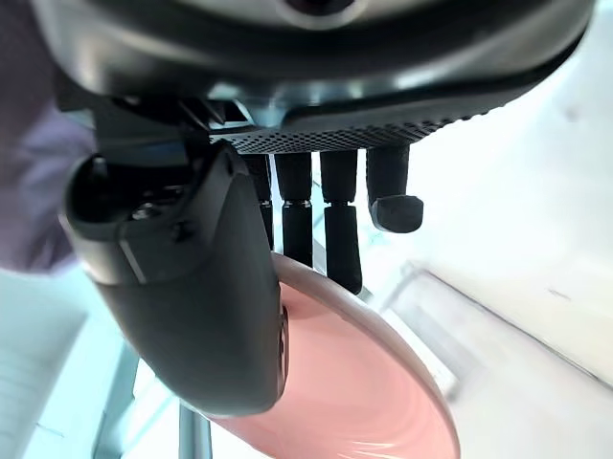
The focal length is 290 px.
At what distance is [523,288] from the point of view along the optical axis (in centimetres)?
37.7

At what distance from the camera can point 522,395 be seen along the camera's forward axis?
0.501 metres

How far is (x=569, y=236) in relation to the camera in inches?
9.01

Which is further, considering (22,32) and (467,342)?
(467,342)

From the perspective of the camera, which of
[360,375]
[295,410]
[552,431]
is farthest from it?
[552,431]

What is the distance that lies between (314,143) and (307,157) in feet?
0.121

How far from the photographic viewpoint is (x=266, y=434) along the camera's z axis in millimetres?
192

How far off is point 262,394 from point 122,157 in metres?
0.061

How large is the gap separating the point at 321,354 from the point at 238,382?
8.6cm

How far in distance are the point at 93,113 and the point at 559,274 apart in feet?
1.247

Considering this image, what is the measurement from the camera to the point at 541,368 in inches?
19.89

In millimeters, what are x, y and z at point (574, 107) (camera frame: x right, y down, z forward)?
(135, -66, 145)

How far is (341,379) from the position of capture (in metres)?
0.150

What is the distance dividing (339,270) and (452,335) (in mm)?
631

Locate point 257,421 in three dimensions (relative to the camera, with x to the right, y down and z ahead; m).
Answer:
(-0.036, 0.124, 0.190)

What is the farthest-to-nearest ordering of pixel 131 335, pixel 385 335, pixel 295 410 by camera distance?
pixel 295 410
pixel 385 335
pixel 131 335

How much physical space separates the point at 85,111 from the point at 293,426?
0.205 meters

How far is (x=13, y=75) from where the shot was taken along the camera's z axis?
127 mm

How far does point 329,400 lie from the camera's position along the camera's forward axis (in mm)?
166

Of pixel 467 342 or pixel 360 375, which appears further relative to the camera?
pixel 467 342

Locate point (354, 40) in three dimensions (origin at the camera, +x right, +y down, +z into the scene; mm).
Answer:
(6, -29, 42)

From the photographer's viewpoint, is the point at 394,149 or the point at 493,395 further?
the point at 493,395

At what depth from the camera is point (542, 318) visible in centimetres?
42.0
